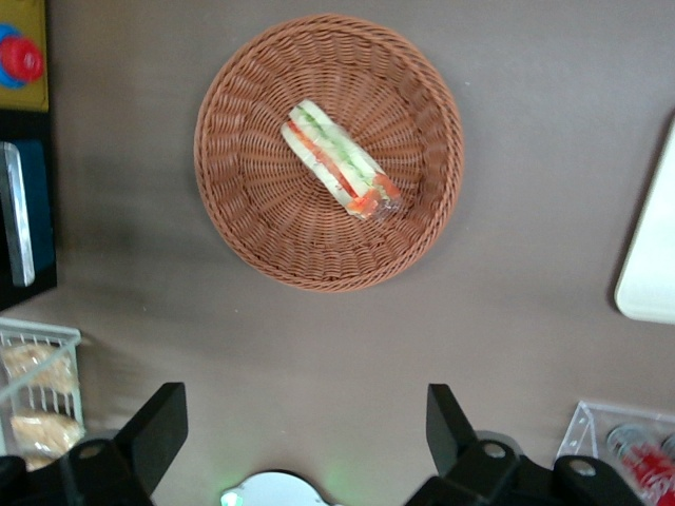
Query: What depth would a depth sensor at the camera report for the sandwich @ (340, 174)?
Result: It's 389 millimetres away.
Query: Using the camera on my hand, how far up or down is the sandwich @ (340, 174) from where I point?
Result: 93 millimetres up.
Query: Estimate the left/right move needed to align the gripper with the sandwich @ (340, 174).
Result: Just about 13 millimetres right.
